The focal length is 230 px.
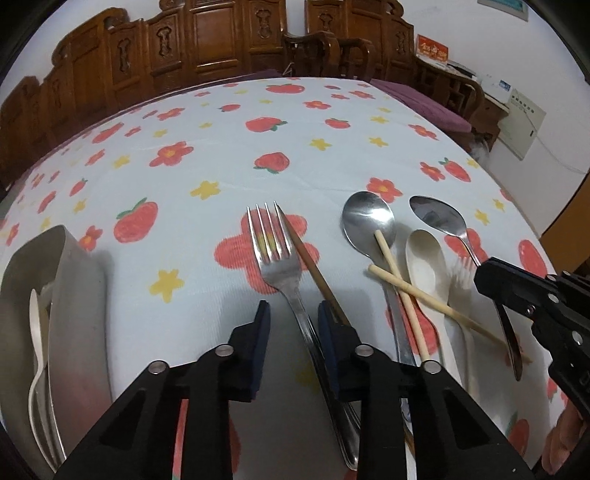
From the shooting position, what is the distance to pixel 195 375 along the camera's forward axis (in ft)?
0.206

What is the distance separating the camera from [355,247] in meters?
0.158

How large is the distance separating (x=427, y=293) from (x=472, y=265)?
0.069 meters

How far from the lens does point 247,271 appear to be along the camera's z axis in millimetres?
145

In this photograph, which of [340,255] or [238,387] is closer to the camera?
[238,387]

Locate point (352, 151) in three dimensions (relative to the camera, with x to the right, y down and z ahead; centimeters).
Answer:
(6.5, -11.2, 23.3)

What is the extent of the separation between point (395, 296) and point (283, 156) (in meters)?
0.171

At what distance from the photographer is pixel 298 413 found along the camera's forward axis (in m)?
0.098

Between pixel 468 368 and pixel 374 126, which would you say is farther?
pixel 374 126

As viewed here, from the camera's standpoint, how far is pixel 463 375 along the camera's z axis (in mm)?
104

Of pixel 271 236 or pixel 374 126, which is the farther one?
pixel 374 126

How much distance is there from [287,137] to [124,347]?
0.260 meters

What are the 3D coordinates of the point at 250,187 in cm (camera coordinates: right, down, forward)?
(-3.9, -5.5, 19.0)

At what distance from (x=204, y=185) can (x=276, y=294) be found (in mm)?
124

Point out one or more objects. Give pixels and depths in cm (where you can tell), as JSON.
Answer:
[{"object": "steel fork", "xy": [275, 255], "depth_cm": 15.1}, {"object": "steel holder", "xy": [74, 295]}, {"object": "large steel spoon", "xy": [369, 222], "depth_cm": 15.2}, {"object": "flowered tablecloth", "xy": [221, 155], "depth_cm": 21.9}, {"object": "white spoon", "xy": [37, 332]}, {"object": "brown chopstick", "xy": [317, 273], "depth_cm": 14.6}]

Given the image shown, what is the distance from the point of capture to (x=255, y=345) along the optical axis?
85 mm

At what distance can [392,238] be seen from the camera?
0.158m

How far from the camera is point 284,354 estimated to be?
0.117 m
